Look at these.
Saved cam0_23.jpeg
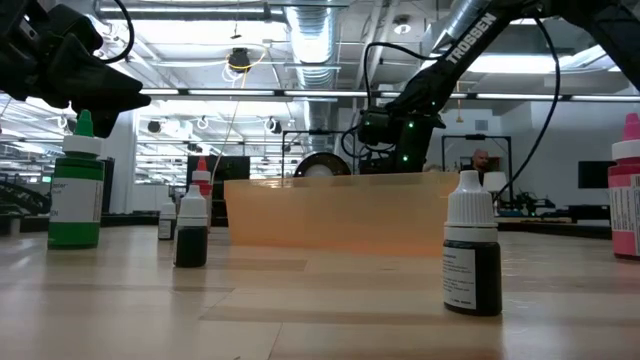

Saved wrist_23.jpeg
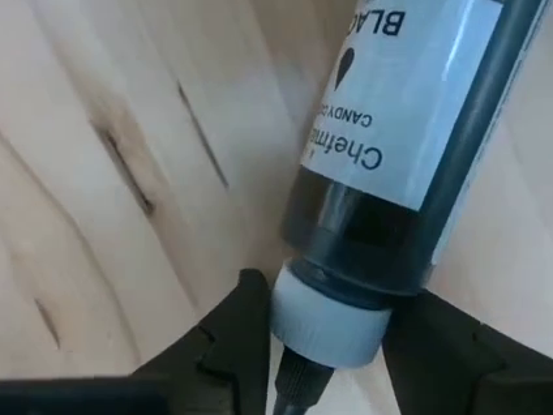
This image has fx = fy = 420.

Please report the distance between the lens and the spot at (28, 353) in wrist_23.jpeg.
About 0.106 m.
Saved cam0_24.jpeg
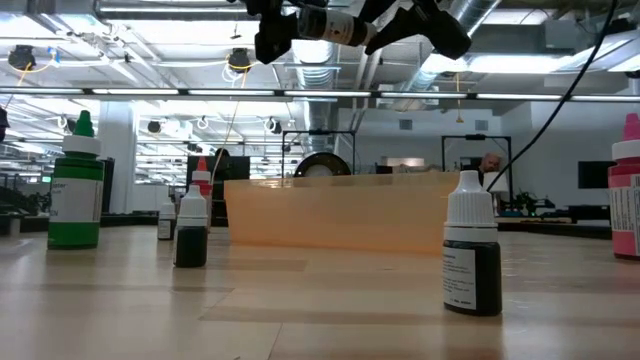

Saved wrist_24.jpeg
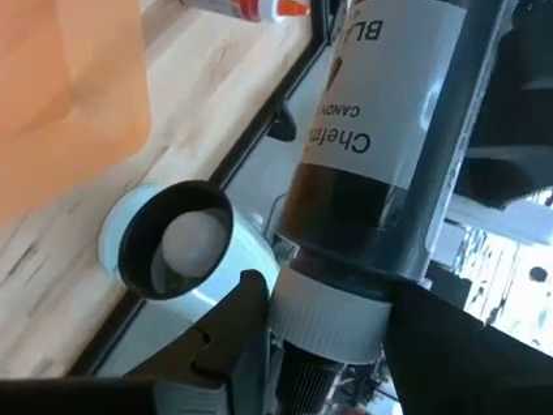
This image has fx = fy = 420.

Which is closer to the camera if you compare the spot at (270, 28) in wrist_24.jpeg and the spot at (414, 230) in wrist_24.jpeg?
The closer one is the spot at (414, 230) in wrist_24.jpeg.
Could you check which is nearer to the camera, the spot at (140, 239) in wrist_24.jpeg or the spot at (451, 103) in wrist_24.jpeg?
The spot at (451, 103) in wrist_24.jpeg is closer to the camera.
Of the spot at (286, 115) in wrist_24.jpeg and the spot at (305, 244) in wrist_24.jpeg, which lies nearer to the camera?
The spot at (305, 244) in wrist_24.jpeg is nearer the lens.
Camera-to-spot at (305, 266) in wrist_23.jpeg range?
0.085 m from the camera.
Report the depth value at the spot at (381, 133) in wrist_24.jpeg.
That's 0.087 m.
